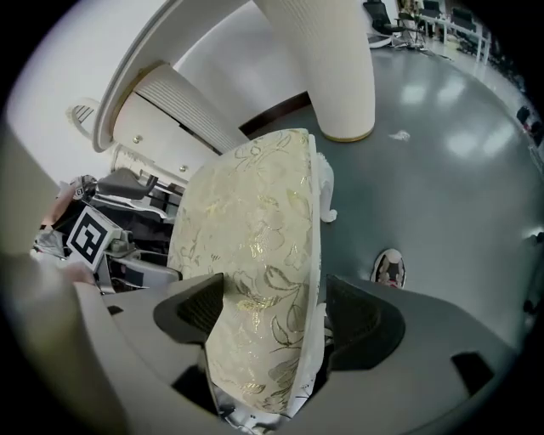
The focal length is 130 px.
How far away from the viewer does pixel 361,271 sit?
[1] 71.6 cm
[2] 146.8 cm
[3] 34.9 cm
[3]

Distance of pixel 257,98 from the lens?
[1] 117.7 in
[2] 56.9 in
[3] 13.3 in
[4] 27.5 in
[4]

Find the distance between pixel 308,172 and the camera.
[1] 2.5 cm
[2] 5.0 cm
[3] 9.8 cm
[3]

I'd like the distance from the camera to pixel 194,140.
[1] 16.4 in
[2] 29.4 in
[1]

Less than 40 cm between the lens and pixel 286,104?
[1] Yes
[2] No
[2]

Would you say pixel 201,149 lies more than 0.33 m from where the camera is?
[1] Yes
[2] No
[1]

